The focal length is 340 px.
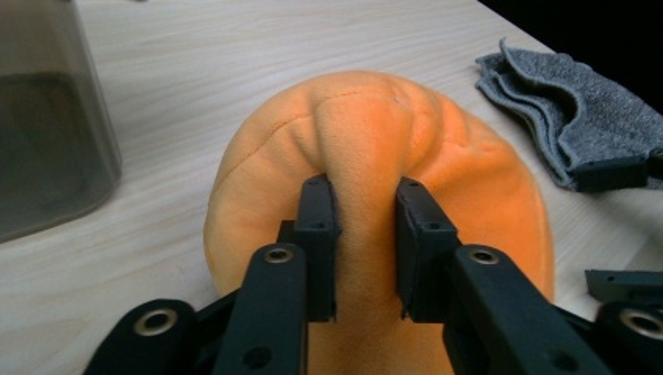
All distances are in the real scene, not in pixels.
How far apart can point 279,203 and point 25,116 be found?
0.09 m

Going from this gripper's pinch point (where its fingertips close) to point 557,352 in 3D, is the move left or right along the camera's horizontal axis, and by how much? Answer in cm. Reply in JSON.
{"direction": "right", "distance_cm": 2.3}

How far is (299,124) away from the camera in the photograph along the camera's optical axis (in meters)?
0.11

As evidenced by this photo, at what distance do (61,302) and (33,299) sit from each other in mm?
11

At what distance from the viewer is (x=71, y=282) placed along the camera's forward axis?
0.491 feet

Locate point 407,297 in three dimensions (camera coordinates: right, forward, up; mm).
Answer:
(18, 82, -27)

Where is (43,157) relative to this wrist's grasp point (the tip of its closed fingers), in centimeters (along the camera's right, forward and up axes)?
(-12.0, 1.5, 1.9)

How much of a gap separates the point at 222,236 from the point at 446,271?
0.235 ft

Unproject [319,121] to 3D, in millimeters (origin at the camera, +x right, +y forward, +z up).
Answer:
(-4, 103, 20)

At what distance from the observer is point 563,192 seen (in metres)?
0.25

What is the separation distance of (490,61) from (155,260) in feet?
1.06

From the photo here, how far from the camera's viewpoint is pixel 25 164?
126 millimetres

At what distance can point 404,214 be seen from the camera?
0.09 meters

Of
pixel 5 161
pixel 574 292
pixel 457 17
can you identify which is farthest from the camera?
pixel 457 17

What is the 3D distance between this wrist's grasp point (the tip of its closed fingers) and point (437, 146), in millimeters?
34

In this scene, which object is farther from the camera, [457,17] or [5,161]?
[457,17]

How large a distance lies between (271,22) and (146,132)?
0.559 feet

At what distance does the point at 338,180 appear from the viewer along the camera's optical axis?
96 millimetres

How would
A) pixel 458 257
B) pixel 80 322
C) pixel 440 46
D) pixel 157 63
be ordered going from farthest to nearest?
pixel 440 46 → pixel 157 63 → pixel 80 322 → pixel 458 257

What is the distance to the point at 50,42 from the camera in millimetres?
106

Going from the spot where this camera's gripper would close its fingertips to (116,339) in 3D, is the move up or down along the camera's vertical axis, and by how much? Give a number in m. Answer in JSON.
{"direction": "down", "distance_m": 0.017}

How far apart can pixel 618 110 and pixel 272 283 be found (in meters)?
0.34

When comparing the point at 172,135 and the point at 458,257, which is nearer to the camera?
the point at 458,257

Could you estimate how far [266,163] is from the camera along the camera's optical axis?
10.9 centimetres

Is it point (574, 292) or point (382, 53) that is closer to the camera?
point (574, 292)

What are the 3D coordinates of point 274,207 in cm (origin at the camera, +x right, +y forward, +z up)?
(-1.8, 10.8, -0.6)

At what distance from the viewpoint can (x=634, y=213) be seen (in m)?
0.26
